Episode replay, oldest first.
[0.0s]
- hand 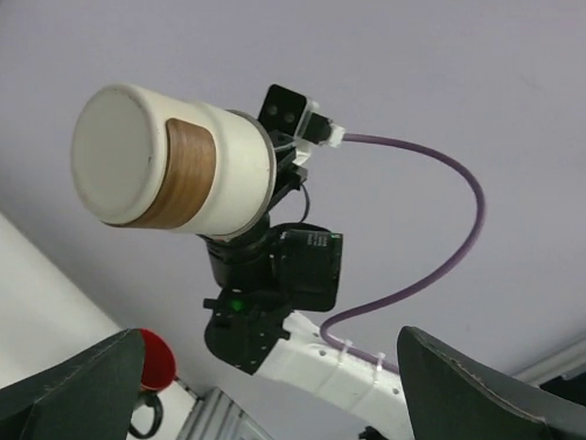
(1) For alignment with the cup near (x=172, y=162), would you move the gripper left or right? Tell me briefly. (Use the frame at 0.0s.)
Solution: Easy: left.
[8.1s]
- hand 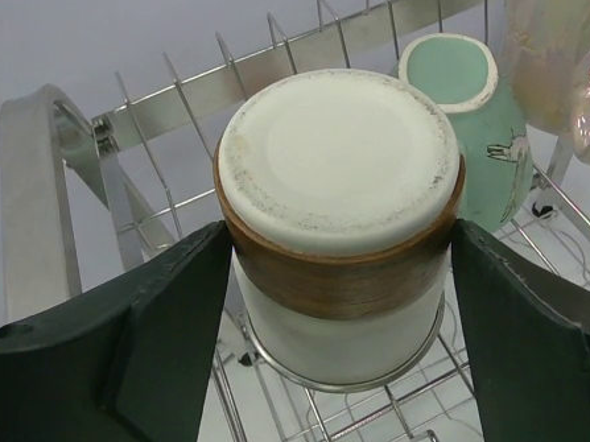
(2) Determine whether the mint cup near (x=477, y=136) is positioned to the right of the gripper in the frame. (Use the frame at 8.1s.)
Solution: yes
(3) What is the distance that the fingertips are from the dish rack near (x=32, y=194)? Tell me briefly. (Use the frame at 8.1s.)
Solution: Distance is 113 mm.
